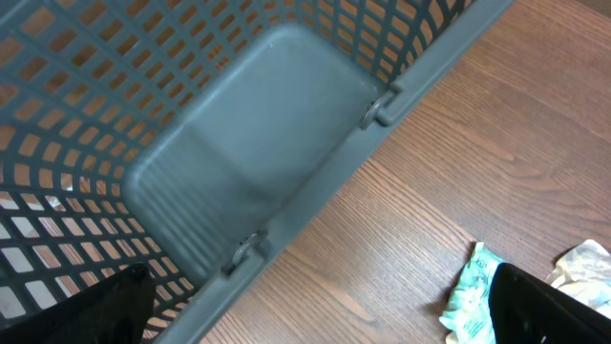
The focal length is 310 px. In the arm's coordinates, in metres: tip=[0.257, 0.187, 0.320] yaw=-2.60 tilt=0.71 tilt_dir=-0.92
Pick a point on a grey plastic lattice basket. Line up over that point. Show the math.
Grey plastic lattice basket: at (198, 113)
Going straight down, the gripper lands at: (329, 258)
Gap right in the picture ≈ -0.188 m
Gap up in the picture ≈ 0.203 m
Picture right, in the arm's axes = (cos(yaw), sin(yaw)) = (cos(-2.60), sin(-2.60)) = (-0.857, -0.516)
Picture up, in the arm's axes = (-sin(yaw), cos(yaw)) = (0.516, -0.857)
Move = gap right × picture right + gap up × picture up = -0.188 × (-0.857, -0.516) + 0.203 × (0.516, -0.857) = (0.266, -0.077) m
Goal = tip + move = (0.257, 0.187) + (0.266, -0.077) = (0.523, 0.110) m
Length of the move = √(0.266² + (-0.077)²) = 0.277 m
Lined up already (within 0.02 m)? 0.277 ≥ 0.02, so no
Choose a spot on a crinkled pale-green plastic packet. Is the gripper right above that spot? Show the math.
Crinkled pale-green plastic packet: at (465, 319)
Going straight down, the gripper lands at: (329, 258)
Gap right in the picture ≈ 0.153 m
Gap up in the picture ≈ -0.066 m
Picture right, in the arm's axes = (cos(yaw), sin(yaw)) = (cos(-2.60), sin(-2.60)) = (-0.857, -0.516)
Picture up, in the arm's axes = (-sin(yaw), cos(yaw)) = (0.516, -0.857)
Move = gap right × picture right + gap up × picture up = 0.153 × (-0.857, -0.516) + (-0.066) × (0.516, -0.857) = (-0.165, -0.022) m
Goal = tip + move = (0.257, 0.187) + (-0.165, -0.022) = (0.092, 0.165) m
Length of the move = √((-0.165)² + (-0.022)²) = 0.166 m
Lined up (within 0.02 m)? 0.166 ≥ 0.02, so no
